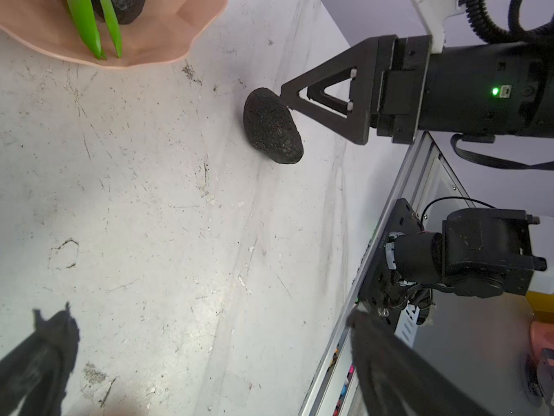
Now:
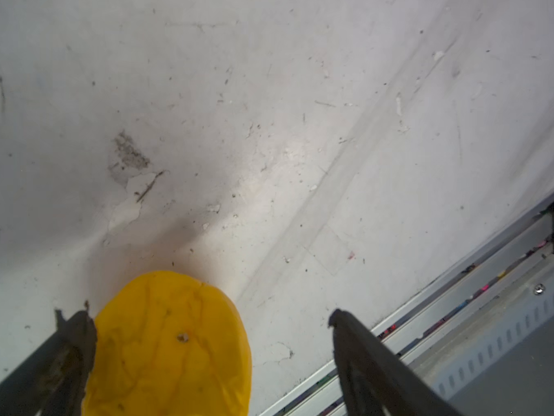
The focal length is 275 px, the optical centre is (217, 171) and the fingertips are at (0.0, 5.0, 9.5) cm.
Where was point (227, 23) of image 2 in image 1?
[138, 279]
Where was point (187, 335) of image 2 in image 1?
out of view
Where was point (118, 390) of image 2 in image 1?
out of view
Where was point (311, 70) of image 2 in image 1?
[188, 283]
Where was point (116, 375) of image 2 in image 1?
out of view
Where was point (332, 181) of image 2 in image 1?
[220, 340]
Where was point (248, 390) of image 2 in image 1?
out of view
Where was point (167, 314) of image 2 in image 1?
out of view
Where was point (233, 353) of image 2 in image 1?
out of view
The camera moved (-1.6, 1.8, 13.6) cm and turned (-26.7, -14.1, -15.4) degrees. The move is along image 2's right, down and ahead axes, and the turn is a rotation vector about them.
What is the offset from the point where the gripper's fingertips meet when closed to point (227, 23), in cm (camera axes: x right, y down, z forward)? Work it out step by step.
In image 1: (138, 279)
Lens distortion: small, but non-square pixels can throw off triangulation
Depth by eye ≈ 11.9 cm
Right of the camera ≈ 0.4 cm
Down from the camera ≈ -6.0 cm
From the fingertips = (right, down, depth) − fingertips = (0.4, -6.0, 11.9) − (0.0, 5.0, 9.5) = (0.4, -11.0, 2.4) cm
Between the fingers? no
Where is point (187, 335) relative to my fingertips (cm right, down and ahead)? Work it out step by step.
In image 1: out of view, so can't triangulate
Depth by eye ≈ 9.8 cm
Right of the camera ≈ -1.1 cm
Down from the camera ≈ 5.5 cm
From the fingertips = (right, down, depth) − fingertips = (-1.1, 5.5, 9.8) − (0.0, 5.0, 9.5) = (-1.1, 0.5, 0.3) cm
Between the fingers? yes
